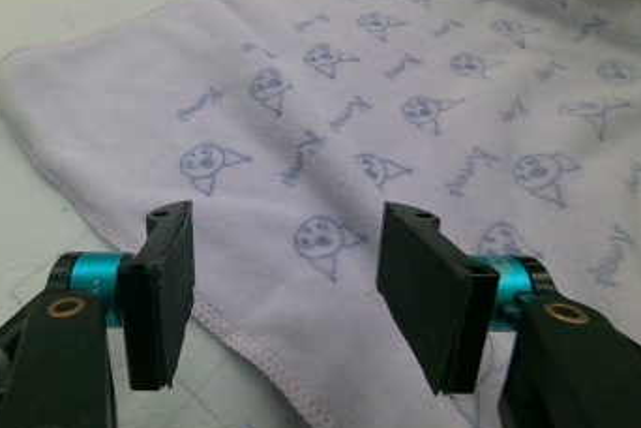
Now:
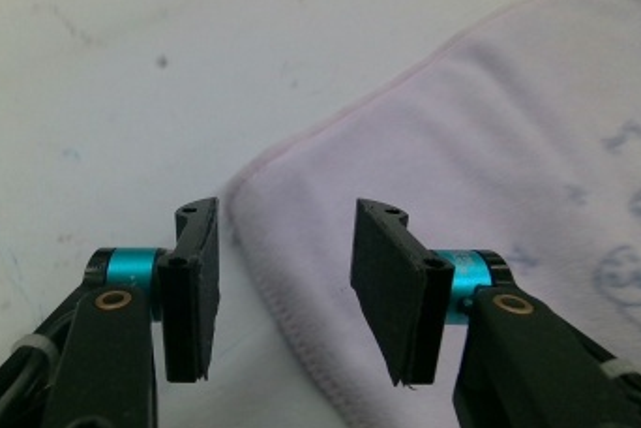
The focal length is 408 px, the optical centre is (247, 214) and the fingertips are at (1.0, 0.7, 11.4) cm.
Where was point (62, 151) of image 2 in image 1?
out of view
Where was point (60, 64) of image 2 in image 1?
out of view
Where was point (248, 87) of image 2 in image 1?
[35, 33]
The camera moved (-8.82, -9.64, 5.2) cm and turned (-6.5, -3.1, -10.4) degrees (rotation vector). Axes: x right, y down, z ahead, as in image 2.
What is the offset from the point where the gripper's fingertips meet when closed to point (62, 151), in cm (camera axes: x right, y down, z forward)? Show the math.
Same point in image 1: out of view, so can't triangulate
Depth ≈ 15.2 cm
Right of the camera = (x - centre x) × depth / focal length = (62 - 247) × 15.2 / 408 = -6.9 cm
Down from the camera = (y - centre y) × depth / focal length = (151 - 214) × 15.2 / 408 = -2.3 cm
Offset = (right, down, depth) - fingertips = (-6.9, -2.3, 15.2) - (1.0, 0.7, 11.4) = (-7.9, -3.0, 3.8) cm
Between the fingers? no
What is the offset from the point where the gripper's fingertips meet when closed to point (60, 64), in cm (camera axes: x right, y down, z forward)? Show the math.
Same point in image 1: out of view, so can't triangulate
Depth ≈ 17.4 cm
Right of the camera = (x - centre x) × depth / focal length = (60 - 247) × 17.4 / 408 = -8.0 cm
Down from the camera = (y - centre y) × depth / focal length = (64 - 214) × 17.4 / 408 = -6.4 cm
Offset = (right, down, depth) - fingertips = (-8.0, -6.4, 17.4) - (1.0, 0.7, 11.4) = (-9.0, -7.1, 6.0) cm
Between the fingers? no
